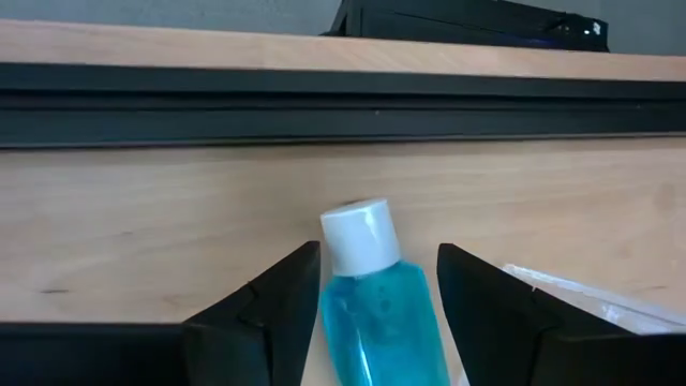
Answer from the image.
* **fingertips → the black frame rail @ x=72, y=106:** 9.6 cm
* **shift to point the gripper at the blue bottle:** left by 0.1 cm, then down by 1.2 cm
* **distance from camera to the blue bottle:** 10.3 cm
